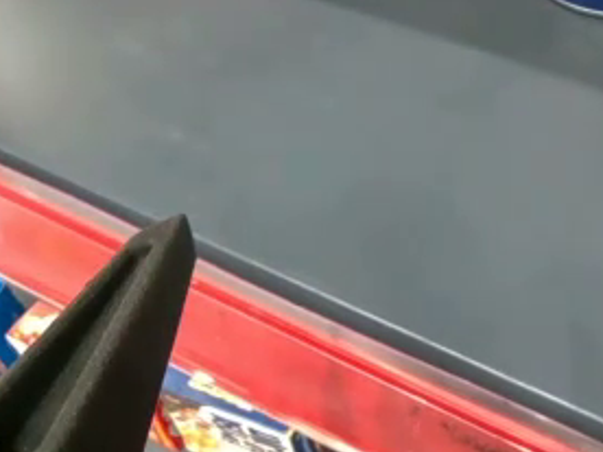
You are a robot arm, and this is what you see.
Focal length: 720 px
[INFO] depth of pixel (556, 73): 28.3 cm
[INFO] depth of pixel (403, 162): 26.1 cm
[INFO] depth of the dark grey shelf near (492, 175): 25.2 cm
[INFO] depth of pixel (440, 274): 22.9 cm
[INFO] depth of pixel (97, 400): 8.9 cm
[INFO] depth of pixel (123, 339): 9.7 cm
